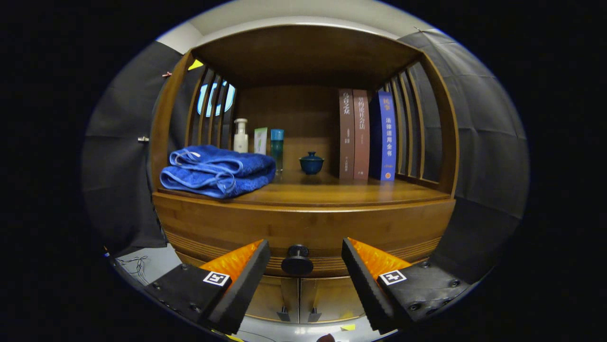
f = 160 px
* **the bottles at [258, 140] depth (cm):** 41.2
* **the books at [364, 135] camera range (cm):** 34.6
* **the cabinet at [303, 223] ↔ the bottles at [258, 140] distance (cm):** 32.7
* **the cabinet at [303, 223] z distance from camera (cm):** 17.5
